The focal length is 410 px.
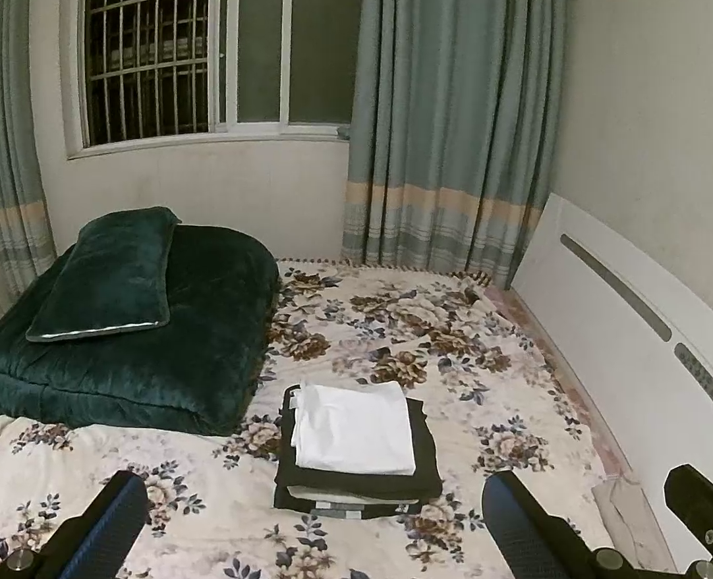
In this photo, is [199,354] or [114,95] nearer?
[199,354]

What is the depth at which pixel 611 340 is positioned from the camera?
1.182 m

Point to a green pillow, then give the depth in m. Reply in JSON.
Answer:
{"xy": [107, 286], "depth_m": 0.978}

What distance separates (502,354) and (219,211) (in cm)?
140.4

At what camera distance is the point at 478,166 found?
1.732 m

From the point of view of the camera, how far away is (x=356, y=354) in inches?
48.00

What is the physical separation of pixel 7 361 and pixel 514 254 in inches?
83.24

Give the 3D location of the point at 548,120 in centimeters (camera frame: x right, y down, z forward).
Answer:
(90.0, -81.6, 162.6)

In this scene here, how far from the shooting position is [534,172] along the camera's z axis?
175.9cm

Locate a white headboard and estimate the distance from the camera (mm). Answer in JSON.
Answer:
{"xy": [661, 369], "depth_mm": 936}

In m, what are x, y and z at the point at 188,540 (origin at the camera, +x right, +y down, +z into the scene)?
(-0.326, 0.485, 0.630)

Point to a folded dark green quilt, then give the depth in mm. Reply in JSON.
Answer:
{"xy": [140, 362], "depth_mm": 880}

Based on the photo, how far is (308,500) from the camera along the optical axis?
2.463 ft

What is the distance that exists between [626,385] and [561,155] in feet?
3.565

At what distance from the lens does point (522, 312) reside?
166.7 centimetres

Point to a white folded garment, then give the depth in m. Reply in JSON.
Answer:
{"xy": [354, 428], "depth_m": 0.760}

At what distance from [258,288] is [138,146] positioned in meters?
1.109

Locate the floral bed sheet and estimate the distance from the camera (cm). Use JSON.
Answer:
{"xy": [193, 566], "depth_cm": 58.1}

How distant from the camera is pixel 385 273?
1733mm

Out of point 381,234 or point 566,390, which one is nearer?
point 566,390

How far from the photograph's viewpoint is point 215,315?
104.2 cm
